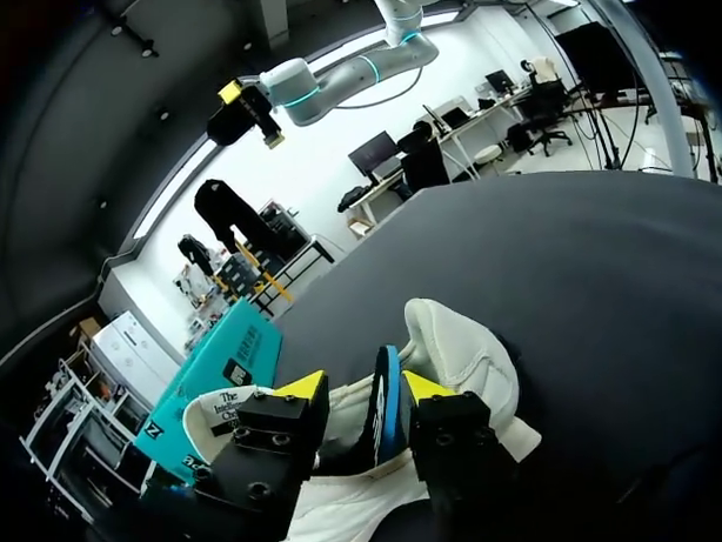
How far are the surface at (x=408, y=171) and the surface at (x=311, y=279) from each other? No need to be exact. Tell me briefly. Somewhere around 1.9 metres.
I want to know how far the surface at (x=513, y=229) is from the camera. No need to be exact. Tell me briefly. Depth: 0.3 metres.
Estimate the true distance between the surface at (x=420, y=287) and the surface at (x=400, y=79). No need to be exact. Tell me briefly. Just about 3.8 metres.
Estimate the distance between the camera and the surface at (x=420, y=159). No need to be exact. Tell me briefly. 2.0 metres or so.
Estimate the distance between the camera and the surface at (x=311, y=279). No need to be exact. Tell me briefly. Approximately 3.2 metres.
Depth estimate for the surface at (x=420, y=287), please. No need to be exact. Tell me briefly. It's about 0.4 metres away.
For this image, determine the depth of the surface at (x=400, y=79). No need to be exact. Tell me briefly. Around 2.8 metres.
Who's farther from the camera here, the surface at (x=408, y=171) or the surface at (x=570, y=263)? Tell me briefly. That's the surface at (x=408, y=171).
